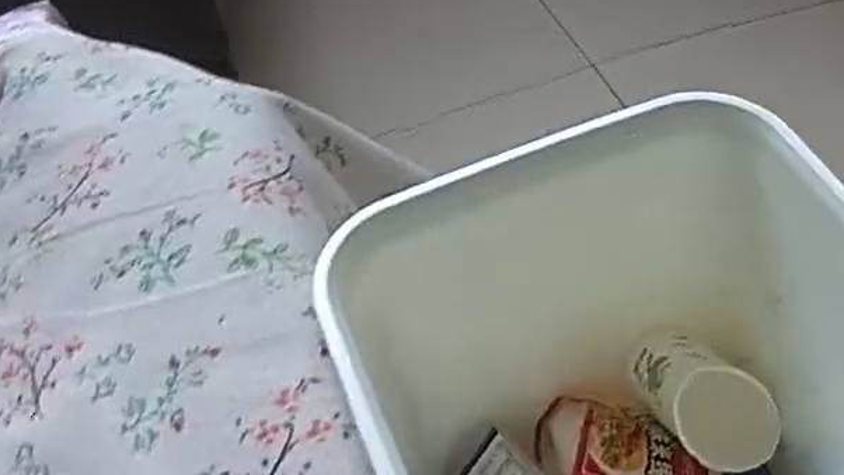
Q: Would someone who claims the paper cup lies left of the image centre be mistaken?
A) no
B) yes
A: B
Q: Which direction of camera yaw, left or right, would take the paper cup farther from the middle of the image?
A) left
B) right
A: A
